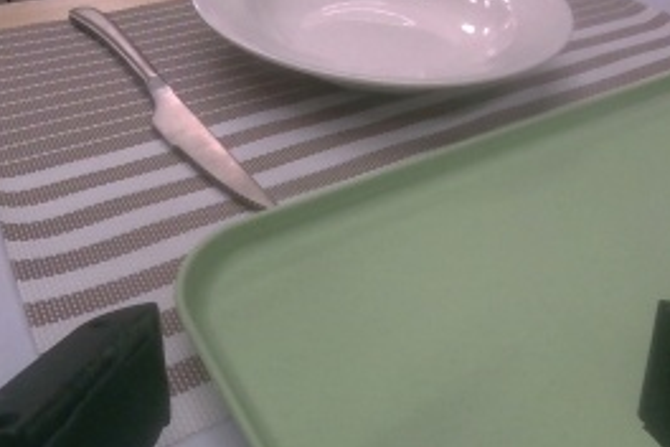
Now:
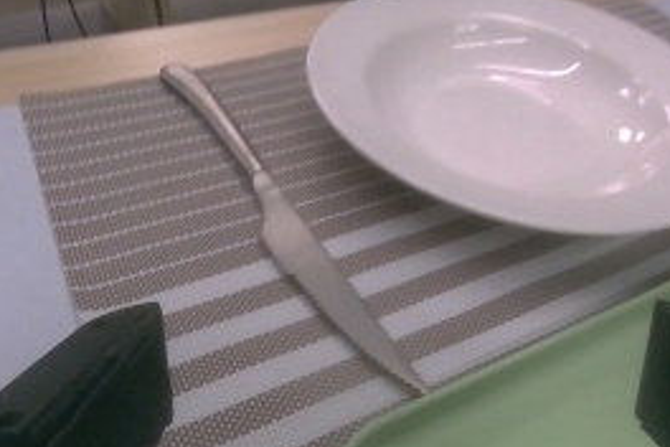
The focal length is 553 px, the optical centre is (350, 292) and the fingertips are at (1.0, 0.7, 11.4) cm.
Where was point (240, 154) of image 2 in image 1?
[138, 68]
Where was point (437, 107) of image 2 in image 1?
[316, 27]
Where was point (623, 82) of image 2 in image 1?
out of view
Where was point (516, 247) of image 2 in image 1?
[380, 123]
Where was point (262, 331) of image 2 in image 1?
[147, 187]
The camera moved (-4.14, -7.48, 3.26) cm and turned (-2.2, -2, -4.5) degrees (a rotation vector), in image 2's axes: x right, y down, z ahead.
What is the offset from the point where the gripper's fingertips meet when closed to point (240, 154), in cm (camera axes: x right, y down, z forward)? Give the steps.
In image 1: (138, 68)
Lens distortion: small
Corrected for the turn = (138, 68) rotated by (2.2, 2, 4.5) degrees = (175, 30)
Disparity in y = 30 − 154 = -124 px
Pixels from centre = 30 − 292 = -262 px
Depth = (focal length × move down − pixels from centre × move ahead) / disparity = (553 × (-7.48) − (-262) × 3.26) / (-124) = (-4136.44 − (-854.12)) / (-124) = -3282.32 / (-124) = 26.5 cm
Right of the camera = (x − centre x) × depth / focal length = (240 − 350) × 26.5 / 553 = -5.3 cm
Down from the camera = (y − centre y) × depth / focal length = (154 − 292) × 26.5 / 553 = -6.6 cm
Offset = (right, down, depth) − fingertips = (-5.3, -6.6, 26.5) − (1.0, 0.7, 11.4) = (-6.3, -7.3, 15.1) cm
Between the fingers? no
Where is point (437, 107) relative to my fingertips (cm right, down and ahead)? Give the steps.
In image 1: (316, 27)
Lens distortion: small
Corrected for the turn = (316, 27) rotated by (2.2, 2, 4.5) degrees = (357, 0)
Disparity in y = 0 − 107 = -107 px
Pixels from centre = 0 − 292 = -292 px
Depth = (focal length × move down − pixels from centre × move ahead) / disparity = (553 × (-7.48) − (-292) × 3.26) / (-107) = (-4136.44 − (-951.92)) / (-107) = -3184.52 / (-107) = 29.8 cm
Right of the camera = (x − centre x) × depth / focal length = (437 − 350) × 29.8 / 553 = 4.7 cm
Down from the camera = (y − centre y) × depth / focal length = (107 − 292) × 29.8 / 553 = -10.0 cm
Offset = (right, down, depth) − fingertips = (4.7, -10.0, 29.8) − (1.0, 0.7, 11.4) = (3.7, -10.7, 18.4) cm
Between the fingers? no
